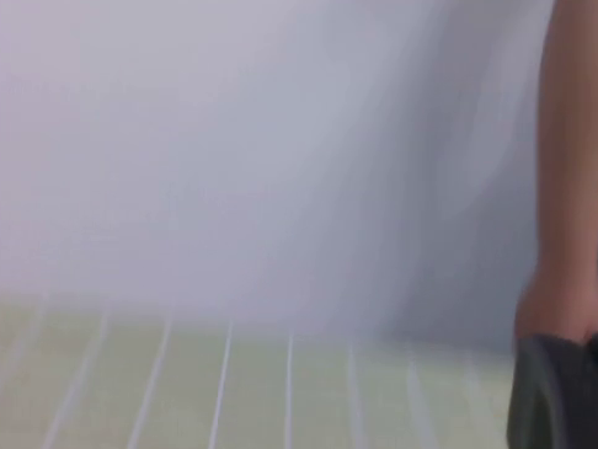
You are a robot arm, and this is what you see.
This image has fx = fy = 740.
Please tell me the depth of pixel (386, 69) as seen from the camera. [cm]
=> 62.5 cm.
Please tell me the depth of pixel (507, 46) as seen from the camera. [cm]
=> 62.8 cm.
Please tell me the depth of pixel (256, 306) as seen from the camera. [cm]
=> 70.6 cm.
